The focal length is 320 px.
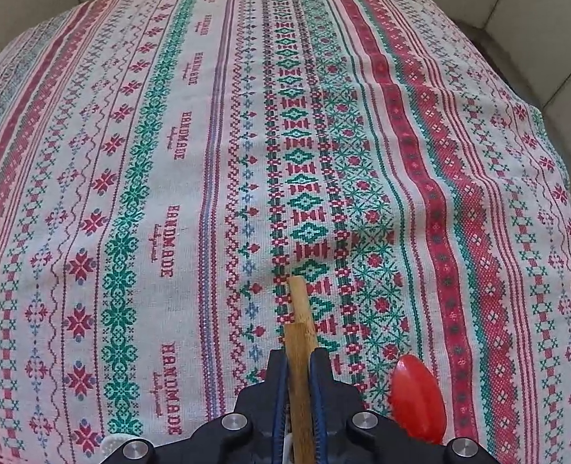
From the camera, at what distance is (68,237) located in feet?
0.500

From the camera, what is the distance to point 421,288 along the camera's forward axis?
145 mm

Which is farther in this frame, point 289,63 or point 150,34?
point 150,34

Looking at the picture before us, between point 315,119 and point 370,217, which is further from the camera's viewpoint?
point 315,119

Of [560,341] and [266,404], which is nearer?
[266,404]

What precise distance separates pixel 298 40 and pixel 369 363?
238mm

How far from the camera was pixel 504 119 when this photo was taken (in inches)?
8.06

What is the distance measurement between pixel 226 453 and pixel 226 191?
0.128 m

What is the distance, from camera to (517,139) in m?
0.200

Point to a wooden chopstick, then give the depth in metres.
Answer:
[301,322], 0.130 metres

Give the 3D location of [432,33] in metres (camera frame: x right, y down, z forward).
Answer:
(0.140, -0.204, 0.253)

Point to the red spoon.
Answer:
(416, 406)

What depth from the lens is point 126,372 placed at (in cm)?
12.4

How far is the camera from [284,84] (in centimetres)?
20.5

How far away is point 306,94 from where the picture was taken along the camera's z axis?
0.198 metres

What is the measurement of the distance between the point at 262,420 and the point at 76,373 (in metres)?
0.107

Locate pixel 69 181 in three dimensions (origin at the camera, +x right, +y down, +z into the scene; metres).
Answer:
(-0.137, -0.037, 0.171)

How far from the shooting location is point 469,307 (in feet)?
0.466

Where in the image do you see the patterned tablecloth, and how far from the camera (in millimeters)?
(173, 181), 168 millimeters

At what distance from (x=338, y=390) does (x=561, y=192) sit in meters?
0.224
